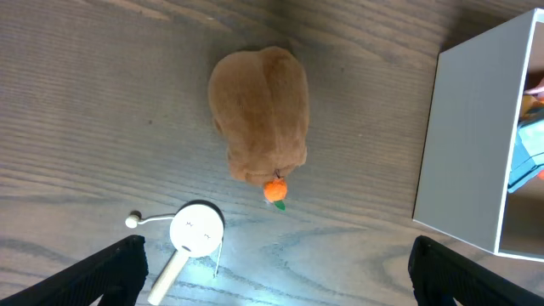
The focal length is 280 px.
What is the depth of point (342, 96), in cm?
29.2
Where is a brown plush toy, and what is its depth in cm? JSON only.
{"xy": [257, 89], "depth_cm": 19.6}
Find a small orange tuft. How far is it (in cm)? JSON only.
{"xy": [276, 186], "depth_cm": 23.5}
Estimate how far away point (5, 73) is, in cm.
25.4
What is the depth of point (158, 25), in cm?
27.0
